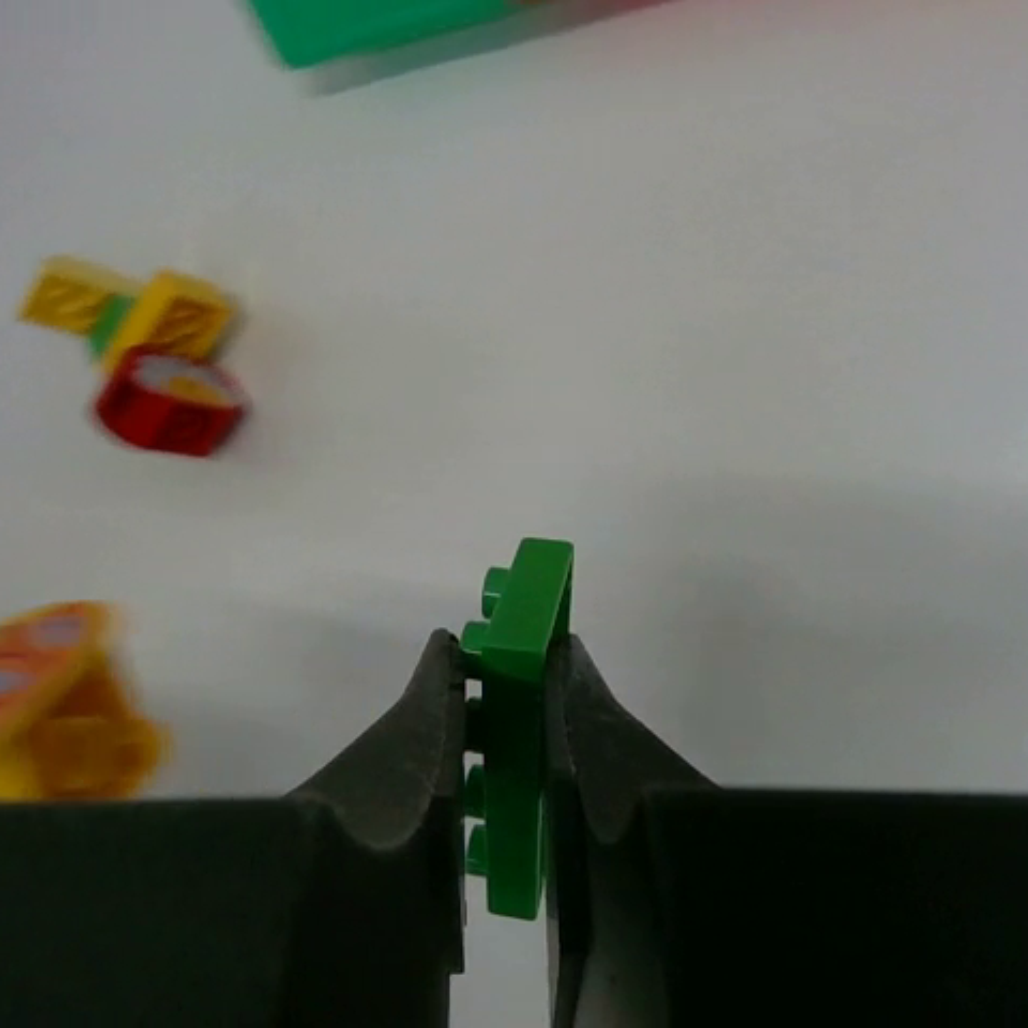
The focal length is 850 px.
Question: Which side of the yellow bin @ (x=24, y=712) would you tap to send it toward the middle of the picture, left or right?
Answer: left

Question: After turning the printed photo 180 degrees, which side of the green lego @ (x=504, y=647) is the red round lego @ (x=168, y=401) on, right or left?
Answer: right

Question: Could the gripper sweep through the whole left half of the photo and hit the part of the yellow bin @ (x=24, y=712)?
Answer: yes

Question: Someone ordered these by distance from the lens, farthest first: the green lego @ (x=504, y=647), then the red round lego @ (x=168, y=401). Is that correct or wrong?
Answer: wrong

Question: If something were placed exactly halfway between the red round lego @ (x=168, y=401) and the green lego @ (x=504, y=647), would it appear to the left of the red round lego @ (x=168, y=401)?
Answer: no

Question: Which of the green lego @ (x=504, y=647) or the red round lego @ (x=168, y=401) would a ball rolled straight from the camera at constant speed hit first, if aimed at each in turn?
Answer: the green lego

